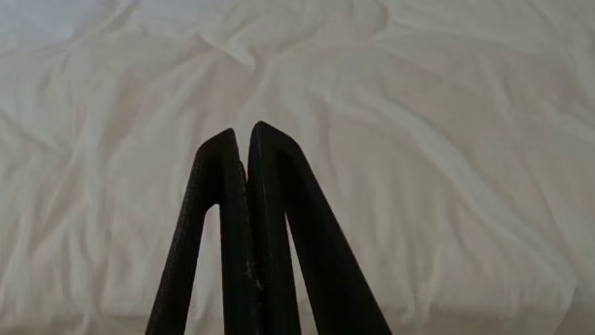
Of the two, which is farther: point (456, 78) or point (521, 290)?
point (456, 78)

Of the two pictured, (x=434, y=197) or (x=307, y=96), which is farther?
(x=307, y=96)

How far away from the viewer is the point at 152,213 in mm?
464

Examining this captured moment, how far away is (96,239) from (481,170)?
0.308 meters

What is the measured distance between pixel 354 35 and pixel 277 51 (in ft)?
0.291

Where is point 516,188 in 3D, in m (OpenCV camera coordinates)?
(0.166, 0.017, 0.524)

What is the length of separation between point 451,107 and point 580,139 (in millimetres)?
105

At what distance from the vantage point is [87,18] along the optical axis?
65.5 centimetres

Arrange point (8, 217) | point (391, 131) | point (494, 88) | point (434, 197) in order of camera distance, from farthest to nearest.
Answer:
point (494, 88) → point (391, 131) → point (434, 197) → point (8, 217)

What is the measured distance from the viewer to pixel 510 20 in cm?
71.0

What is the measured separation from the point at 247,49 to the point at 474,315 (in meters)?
0.327

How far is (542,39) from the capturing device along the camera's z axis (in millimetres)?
686

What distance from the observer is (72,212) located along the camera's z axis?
0.458 meters

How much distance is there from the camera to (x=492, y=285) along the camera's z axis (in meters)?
0.475

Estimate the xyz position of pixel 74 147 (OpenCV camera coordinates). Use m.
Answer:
(-0.186, -0.017, 0.501)

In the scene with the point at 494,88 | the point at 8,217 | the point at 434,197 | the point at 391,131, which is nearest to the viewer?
the point at 8,217

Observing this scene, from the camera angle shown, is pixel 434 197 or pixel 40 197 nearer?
pixel 40 197

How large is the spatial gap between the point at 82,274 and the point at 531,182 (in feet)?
1.160

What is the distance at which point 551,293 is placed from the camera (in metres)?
0.480

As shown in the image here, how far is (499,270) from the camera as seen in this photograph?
0.481 metres

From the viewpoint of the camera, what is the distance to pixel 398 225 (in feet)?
1.602

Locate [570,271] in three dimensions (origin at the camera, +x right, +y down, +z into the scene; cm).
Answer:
(19.0, 7.5, 48.6)

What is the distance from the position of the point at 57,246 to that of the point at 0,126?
0.463 feet
